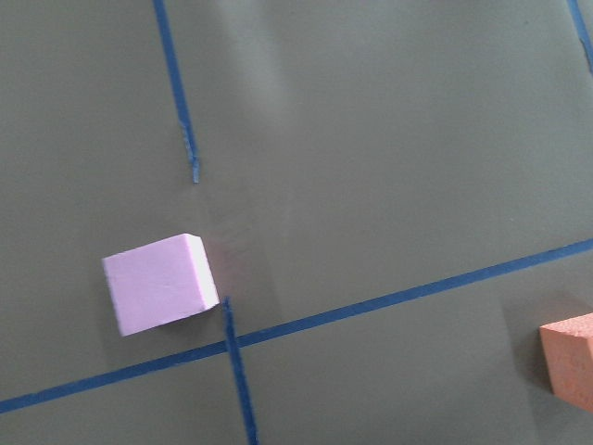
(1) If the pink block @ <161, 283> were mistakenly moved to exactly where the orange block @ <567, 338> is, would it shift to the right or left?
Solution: Right
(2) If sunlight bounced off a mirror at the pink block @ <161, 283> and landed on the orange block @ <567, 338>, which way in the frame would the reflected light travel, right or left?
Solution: Right
